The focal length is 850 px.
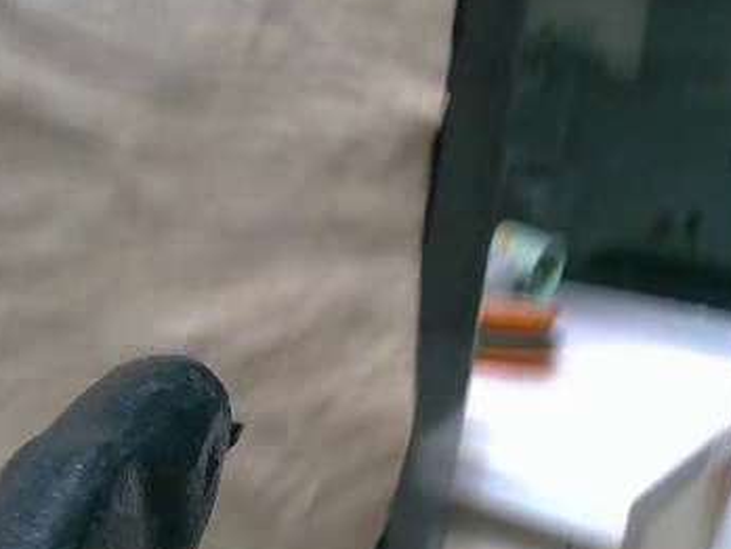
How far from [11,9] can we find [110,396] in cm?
15.7

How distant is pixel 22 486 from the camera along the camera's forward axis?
6.7 centimetres

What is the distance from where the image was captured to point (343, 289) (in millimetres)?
330

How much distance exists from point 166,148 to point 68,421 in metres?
0.183

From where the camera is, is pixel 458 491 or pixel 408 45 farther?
pixel 458 491

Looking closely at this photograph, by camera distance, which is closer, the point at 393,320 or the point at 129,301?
the point at 129,301

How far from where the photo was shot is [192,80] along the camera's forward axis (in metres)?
0.256

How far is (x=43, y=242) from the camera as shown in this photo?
0.222m

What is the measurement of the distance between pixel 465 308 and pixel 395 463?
0.097 m

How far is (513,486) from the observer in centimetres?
56.6

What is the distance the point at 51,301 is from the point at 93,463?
6.55 inches

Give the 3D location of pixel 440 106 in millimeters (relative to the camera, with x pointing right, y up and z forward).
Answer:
(33, 73, 378)

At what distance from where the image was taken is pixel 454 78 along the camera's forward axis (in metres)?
0.384

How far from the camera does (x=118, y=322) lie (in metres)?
0.243

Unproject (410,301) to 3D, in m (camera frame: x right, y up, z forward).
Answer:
(0.020, -0.013, 0.373)

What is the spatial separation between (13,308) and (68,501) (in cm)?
16.5

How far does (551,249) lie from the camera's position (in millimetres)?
936

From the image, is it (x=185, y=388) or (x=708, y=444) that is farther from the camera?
(x=708, y=444)

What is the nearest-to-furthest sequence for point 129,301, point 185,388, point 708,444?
point 185,388 < point 129,301 < point 708,444

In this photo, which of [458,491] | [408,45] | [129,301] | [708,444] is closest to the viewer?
[129,301]

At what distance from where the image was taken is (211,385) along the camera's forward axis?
0.313 ft

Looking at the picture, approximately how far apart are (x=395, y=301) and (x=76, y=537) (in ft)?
0.991

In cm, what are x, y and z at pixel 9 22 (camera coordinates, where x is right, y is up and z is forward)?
(-8.4, 5.9, 20.8)
